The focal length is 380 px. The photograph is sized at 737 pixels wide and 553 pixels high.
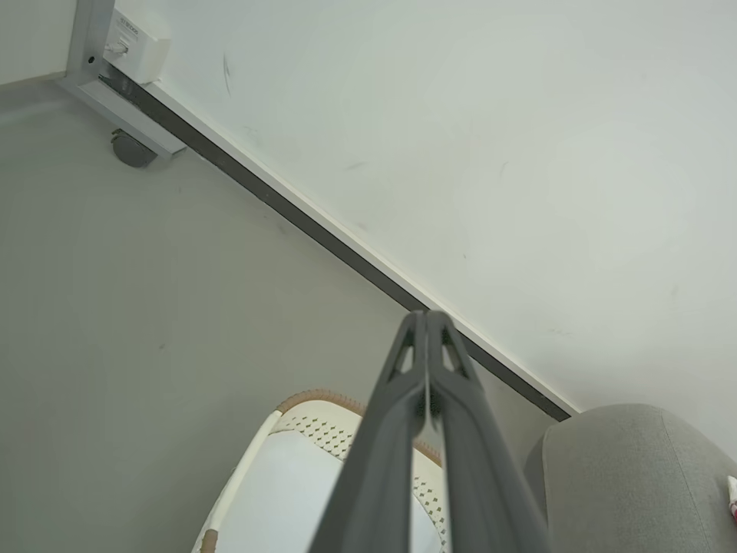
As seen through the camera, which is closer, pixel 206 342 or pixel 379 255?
pixel 206 342

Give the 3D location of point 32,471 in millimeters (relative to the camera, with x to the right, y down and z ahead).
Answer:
(-334, 194, 389)

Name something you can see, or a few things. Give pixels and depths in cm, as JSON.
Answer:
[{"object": "white wall box", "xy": [141, 43], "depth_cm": 66.0}]

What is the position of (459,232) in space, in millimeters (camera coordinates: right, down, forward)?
(182, -88, 732)

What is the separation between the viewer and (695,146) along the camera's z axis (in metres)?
0.534

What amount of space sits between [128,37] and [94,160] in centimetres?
21.1

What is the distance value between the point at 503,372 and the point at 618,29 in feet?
2.349

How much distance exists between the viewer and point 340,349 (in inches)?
27.46

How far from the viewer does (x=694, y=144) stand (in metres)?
0.533

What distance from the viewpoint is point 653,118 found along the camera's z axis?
534 mm

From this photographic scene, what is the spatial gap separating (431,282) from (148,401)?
21.47 inches

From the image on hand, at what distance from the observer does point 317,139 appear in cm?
71.5

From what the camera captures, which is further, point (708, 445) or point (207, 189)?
point (207, 189)

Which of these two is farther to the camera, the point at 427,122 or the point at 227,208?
the point at 227,208

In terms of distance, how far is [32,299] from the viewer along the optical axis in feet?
1.586

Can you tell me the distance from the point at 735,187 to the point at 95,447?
3.211 feet

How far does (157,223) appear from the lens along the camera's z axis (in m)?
0.646

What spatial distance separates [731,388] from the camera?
73.7 centimetres
